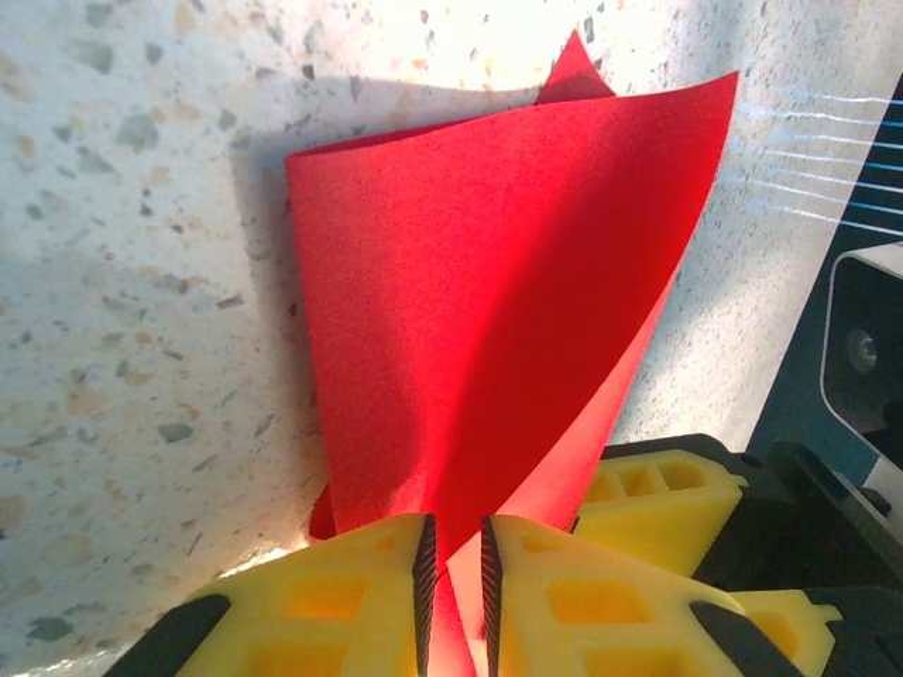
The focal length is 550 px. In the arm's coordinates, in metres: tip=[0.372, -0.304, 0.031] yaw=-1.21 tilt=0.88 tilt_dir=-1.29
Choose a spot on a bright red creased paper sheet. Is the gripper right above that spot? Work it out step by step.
Bright red creased paper sheet: pixel (490, 260)
Going straight down, the gripper lands at: (403, 500)
Gap right in the picture ≈ 0.023 m
Gap up in the picture ≈ 0.039 m
Picture right, in the arm's axes = (cos(yaw), sin(yaw)) = (cos(-1.21), sin(-1.21)) = (0.353, -0.936)
Picture up, in the arm's axes = (-sin(yaw), cos(yaw)) = (0.936, 0.353)
Move = gap right × picture right + gap up × picture up = 0.023 × (0.353, -0.936) + 0.039 × (0.936, 0.353) = (0.045, -0.008) m
Goal = tip + move = (0.372, -0.304) + (0.045, -0.008) = (0.417, -0.312) m
Distance to move = √(0.045² + (-0.008)²) = 0.046 m
Lined up (within 0.02 m)? 0.046 ≥ 0.02, so no
